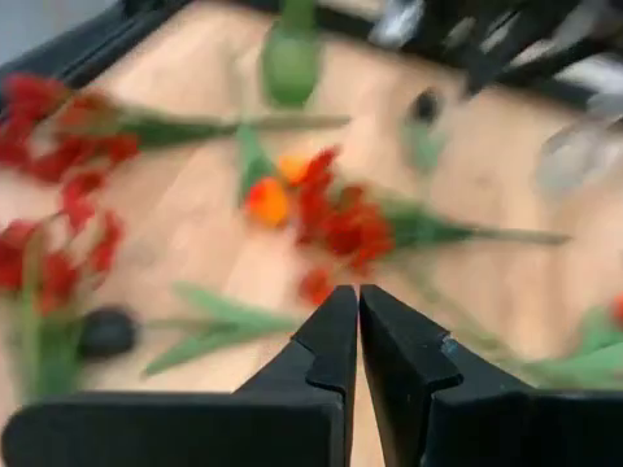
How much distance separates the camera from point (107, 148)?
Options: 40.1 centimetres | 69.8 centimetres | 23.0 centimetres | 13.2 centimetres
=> 40.1 centimetres
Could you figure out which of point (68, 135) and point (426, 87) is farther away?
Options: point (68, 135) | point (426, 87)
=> point (426, 87)
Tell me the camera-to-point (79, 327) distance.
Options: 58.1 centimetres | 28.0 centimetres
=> 28.0 centimetres
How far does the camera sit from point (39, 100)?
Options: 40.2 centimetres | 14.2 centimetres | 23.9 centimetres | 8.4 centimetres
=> 40.2 centimetres
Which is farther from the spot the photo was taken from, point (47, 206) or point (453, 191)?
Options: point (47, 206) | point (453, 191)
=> point (453, 191)
